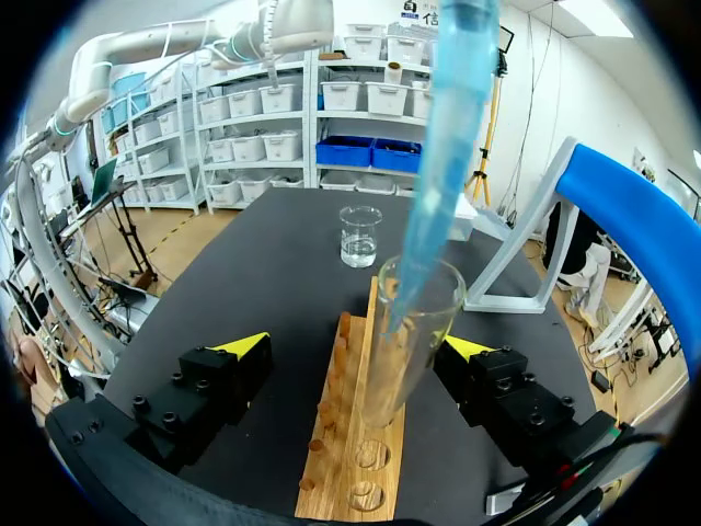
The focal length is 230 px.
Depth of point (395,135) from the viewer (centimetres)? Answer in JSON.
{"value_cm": 197.1}

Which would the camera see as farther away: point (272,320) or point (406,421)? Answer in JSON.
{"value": "point (272,320)"}

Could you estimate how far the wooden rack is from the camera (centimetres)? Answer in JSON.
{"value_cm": 10.9}

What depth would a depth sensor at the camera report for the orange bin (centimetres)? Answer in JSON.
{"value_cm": null}

